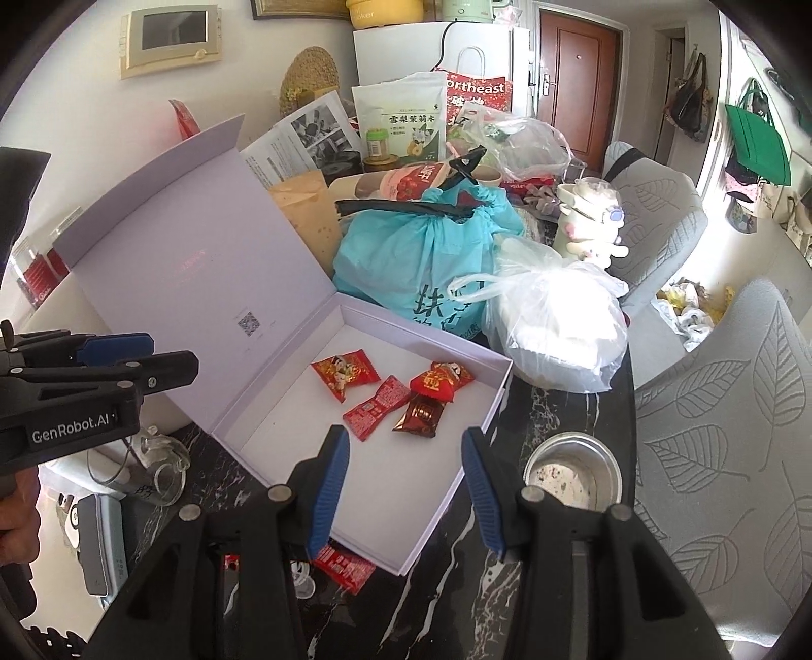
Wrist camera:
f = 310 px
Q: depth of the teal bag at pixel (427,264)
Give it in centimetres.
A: The range from the camera to the teal bag at pixel (427,264) is 30.6 cm.
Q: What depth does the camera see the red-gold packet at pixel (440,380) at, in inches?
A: Seen from the camera, the red-gold packet at pixel (440,380) lies at a depth of 12.8 in.
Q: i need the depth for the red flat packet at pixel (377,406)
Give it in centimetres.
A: Looking through the camera, the red flat packet at pixel (377,406) is about 33.9 cm away.
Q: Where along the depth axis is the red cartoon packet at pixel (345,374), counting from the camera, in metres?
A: The red cartoon packet at pixel (345,374) lies at roughly 0.345 m from the camera.
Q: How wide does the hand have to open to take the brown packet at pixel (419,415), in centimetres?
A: From the image, the width of the brown packet at pixel (419,415) is estimated at 3.8 cm.
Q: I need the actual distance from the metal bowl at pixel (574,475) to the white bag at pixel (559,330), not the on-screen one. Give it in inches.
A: The estimated distance from the white bag at pixel (559,330) to the metal bowl at pixel (574,475) is 6.2 in.
